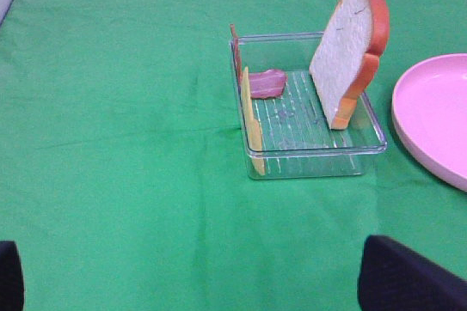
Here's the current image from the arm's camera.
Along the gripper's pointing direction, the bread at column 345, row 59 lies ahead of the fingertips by 13.7 inches.
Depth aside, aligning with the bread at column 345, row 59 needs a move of 6.6 inches to the right and 0.3 inches up.
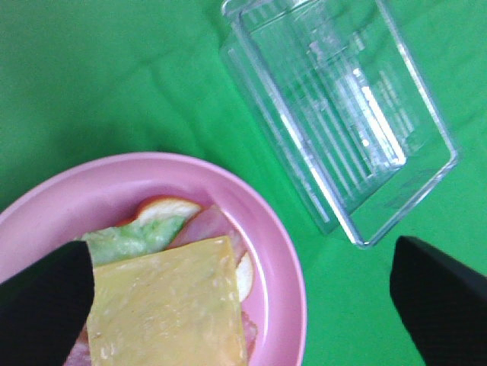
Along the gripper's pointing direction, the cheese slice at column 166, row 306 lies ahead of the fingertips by 2.9 inches.
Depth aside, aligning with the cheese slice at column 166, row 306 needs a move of 1.7 inches to the left and 3.2 inches down.
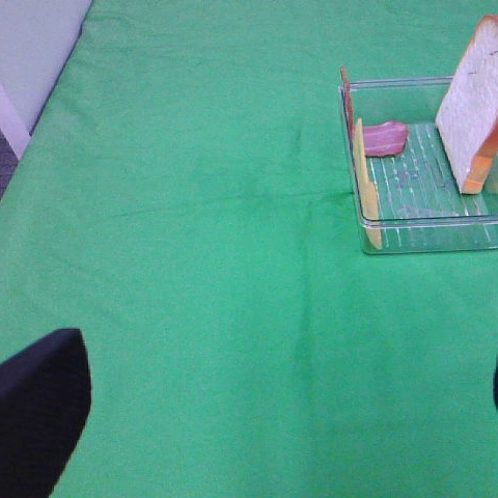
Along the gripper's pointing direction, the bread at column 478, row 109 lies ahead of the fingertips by 13.7 inches.
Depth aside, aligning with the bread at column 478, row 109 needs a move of 6.6 inches to the right and 0.3 inches up.
